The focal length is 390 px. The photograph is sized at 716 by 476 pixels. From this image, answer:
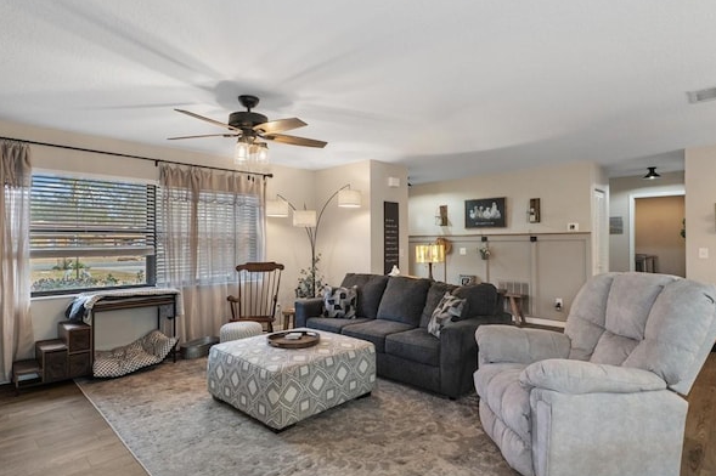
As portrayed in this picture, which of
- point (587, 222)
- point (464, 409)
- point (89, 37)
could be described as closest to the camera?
point (89, 37)

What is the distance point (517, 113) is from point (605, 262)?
403 centimetres

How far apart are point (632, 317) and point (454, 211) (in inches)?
208

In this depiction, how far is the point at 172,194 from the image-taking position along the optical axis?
4.78 metres

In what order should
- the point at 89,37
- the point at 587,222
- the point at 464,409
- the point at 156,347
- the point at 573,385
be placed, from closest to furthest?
1. the point at 573,385
2. the point at 89,37
3. the point at 464,409
4. the point at 156,347
5. the point at 587,222

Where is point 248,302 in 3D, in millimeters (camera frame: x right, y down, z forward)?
(-1537, 917, 5474)

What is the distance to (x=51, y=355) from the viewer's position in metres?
3.68

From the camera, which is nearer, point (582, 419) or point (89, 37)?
point (582, 419)

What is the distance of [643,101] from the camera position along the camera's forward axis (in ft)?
10.7

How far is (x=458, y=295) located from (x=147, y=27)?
3.10 metres

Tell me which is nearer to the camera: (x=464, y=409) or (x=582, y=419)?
(x=582, y=419)

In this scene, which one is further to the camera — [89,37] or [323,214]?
[323,214]

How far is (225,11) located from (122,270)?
3665mm

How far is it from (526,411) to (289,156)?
4.27 metres

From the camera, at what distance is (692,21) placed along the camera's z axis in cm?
207

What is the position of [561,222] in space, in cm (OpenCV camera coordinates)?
(318, -24, 602)

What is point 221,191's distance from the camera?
520 centimetres

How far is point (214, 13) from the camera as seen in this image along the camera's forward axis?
2060mm

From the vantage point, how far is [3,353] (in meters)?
3.71

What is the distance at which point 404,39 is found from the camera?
2.28m

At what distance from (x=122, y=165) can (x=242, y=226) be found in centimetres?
158

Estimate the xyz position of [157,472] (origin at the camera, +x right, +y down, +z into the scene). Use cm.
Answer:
(-117, 138, 227)

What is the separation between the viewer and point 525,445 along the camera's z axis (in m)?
2.06
